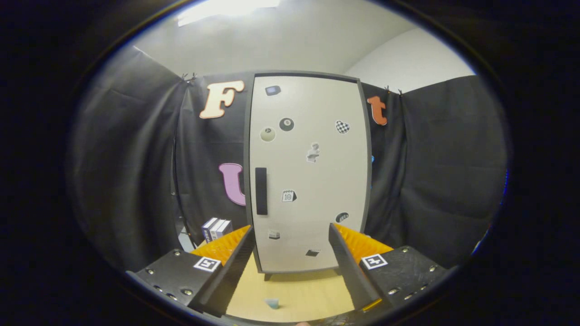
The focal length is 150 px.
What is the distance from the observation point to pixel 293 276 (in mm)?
498

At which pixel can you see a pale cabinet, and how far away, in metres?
(308, 172), 0.410 metres

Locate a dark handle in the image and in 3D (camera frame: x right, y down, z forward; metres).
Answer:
[261,190], at (-0.089, 0.067, 0.396)

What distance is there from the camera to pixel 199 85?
0.822 metres

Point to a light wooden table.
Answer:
(312, 294)

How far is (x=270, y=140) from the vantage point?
39.5 centimetres

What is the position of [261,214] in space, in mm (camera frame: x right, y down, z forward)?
(-93, 149, 400)

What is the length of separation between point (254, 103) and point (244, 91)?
687 millimetres

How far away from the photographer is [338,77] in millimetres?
396

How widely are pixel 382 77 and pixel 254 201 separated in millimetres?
1709

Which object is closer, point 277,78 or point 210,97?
point 277,78

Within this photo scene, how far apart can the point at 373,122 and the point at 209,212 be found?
4.898ft

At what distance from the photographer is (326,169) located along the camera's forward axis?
41.3 cm

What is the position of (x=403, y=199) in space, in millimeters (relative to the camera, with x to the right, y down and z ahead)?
(880, 282, 939)

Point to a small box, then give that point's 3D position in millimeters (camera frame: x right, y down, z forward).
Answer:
[216,228], at (-414, 367, 656)

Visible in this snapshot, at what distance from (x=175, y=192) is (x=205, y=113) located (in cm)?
69.7

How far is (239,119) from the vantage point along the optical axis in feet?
2.957

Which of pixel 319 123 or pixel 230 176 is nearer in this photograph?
pixel 319 123

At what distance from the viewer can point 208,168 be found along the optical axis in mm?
904

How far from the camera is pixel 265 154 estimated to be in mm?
396
